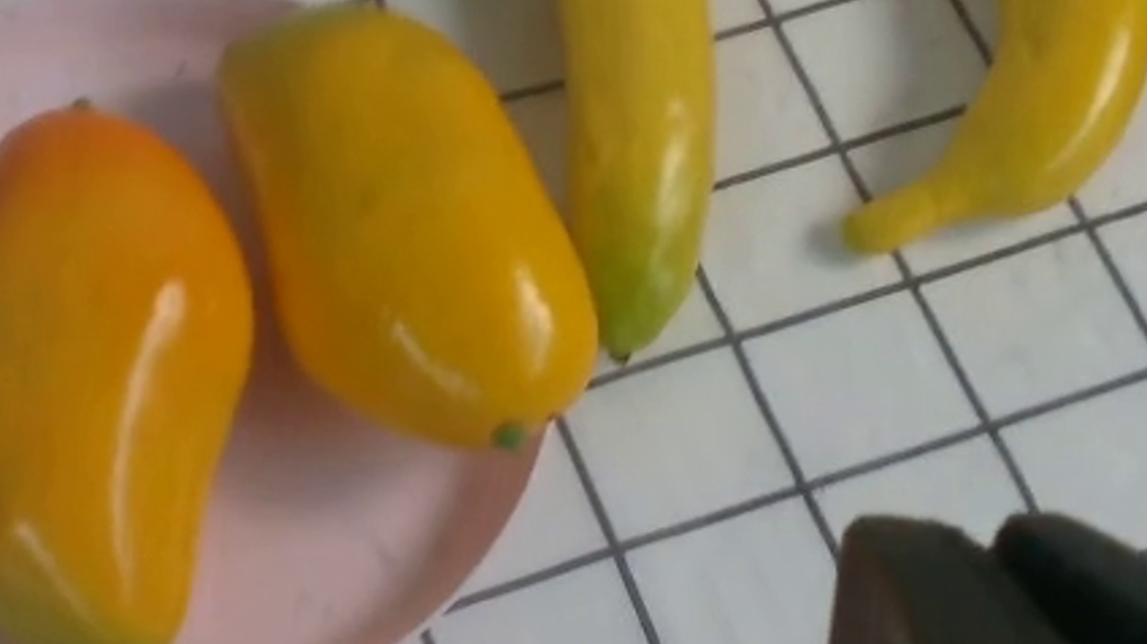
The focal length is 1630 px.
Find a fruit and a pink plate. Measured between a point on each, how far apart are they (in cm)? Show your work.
Fruit: at (93, 317), depth: about 31.9 cm
Pink plate: at (344, 534), depth: about 36.3 cm
Gap across the image: about 6.9 cm
Depth gap = 36.3 - 31.9 = 4.4 cm
Distance = sqrt(gap across the image^2 + depth gap^2) = sqrt(6.9^2 + 4.4^2) = 8.2 cm
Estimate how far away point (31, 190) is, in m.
0.330
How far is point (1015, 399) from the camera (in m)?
0.378
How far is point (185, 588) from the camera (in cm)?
32.4
